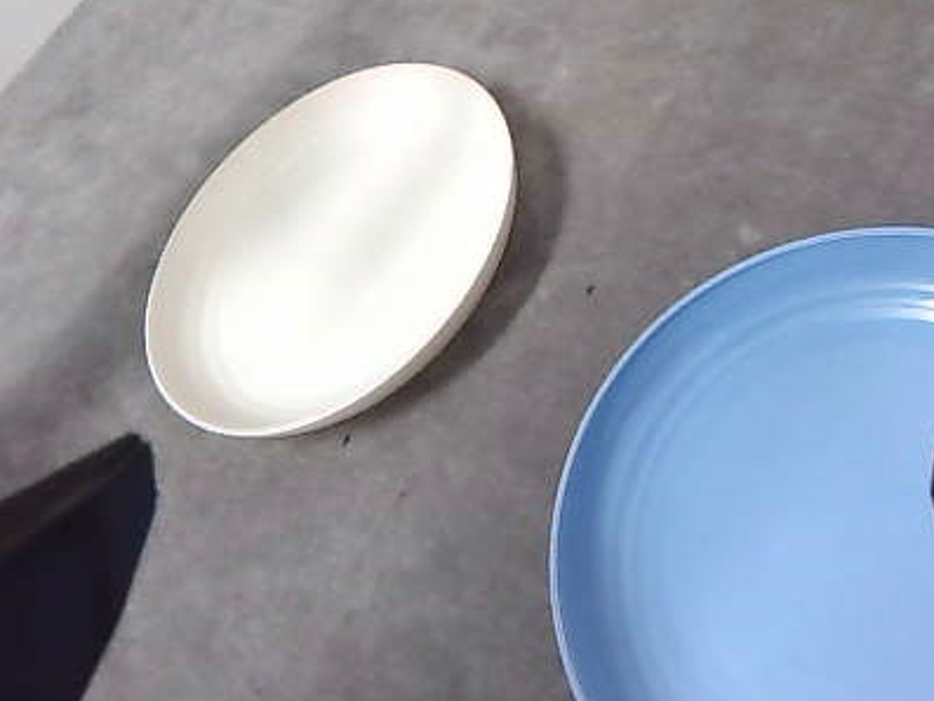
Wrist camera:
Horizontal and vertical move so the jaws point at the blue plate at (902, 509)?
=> right by 10.9 cm, then down by 13.1 cm
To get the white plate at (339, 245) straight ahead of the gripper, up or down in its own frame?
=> down
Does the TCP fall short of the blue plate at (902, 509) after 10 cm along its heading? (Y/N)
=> Y
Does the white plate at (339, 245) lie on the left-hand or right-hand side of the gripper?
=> left
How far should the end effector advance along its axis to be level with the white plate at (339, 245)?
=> about 36.8 cm
